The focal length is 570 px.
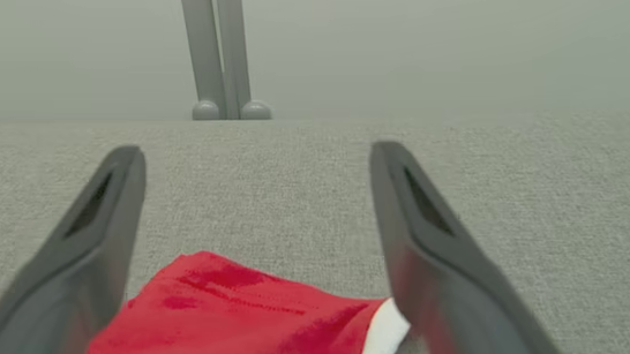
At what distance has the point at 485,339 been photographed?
7.4 centimetres

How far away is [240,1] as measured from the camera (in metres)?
0.67

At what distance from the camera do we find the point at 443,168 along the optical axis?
1.246 ft

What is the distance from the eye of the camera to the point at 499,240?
31.7 centimetres

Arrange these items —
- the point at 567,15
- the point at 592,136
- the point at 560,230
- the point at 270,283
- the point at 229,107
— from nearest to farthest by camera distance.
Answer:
1. the point at 270,283
2. the point at 560,230
3. the point at 592,136
4. the point at 567,15
5. the point at 229,107

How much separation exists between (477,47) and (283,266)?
486mm

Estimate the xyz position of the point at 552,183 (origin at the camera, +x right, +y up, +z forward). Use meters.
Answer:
(0.139, -0.003, 0.362)

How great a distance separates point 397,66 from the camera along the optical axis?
71.0cm

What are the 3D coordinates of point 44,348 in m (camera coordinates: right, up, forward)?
(-0.032, -0.021, 0.067)

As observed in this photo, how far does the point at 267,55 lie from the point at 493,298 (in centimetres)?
66.0

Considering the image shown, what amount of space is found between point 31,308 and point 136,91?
0.73 m

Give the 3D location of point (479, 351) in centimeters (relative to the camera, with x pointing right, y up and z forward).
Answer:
(1.9, -2.0, 7.3)

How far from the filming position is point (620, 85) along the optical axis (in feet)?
2.33

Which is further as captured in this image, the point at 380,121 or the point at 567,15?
the point at 567,15

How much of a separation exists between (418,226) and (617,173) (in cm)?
33.0

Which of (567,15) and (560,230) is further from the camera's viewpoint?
(567,15)

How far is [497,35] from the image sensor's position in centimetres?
68.2

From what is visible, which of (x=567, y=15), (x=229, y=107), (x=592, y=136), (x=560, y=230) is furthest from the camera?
(x=229, y=107)

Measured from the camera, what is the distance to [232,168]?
38.4 cm

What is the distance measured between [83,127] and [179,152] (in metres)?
0.11

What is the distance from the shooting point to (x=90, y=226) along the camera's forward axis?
0.281ft

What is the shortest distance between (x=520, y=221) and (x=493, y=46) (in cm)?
41.2

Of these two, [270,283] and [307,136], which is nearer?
[270,283]
